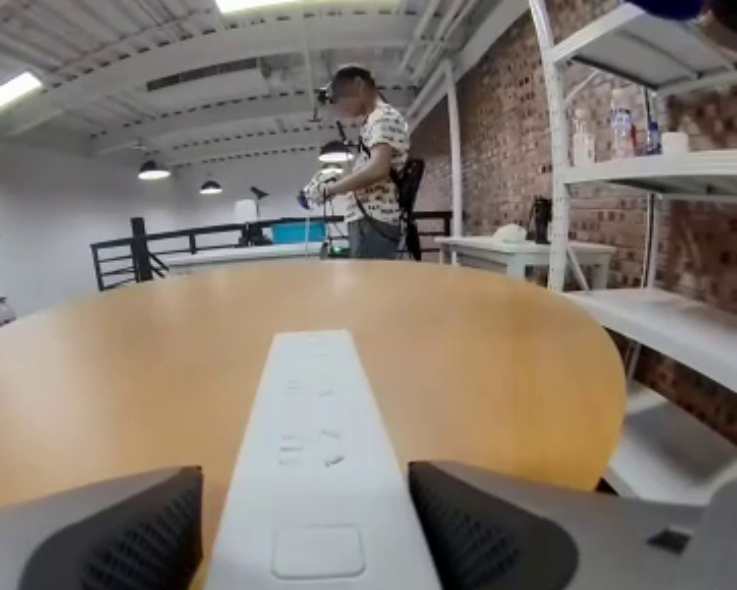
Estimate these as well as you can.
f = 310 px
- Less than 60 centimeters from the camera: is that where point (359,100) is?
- No.
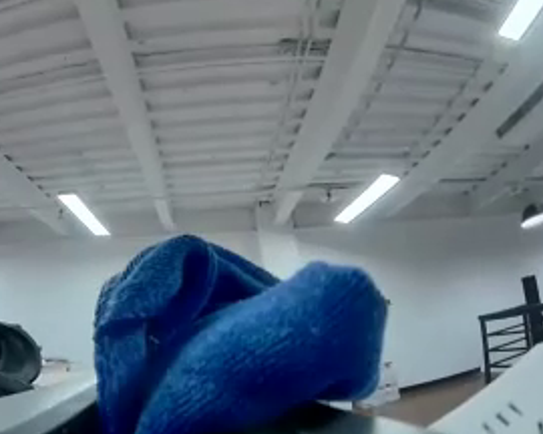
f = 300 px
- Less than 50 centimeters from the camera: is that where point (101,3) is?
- No.
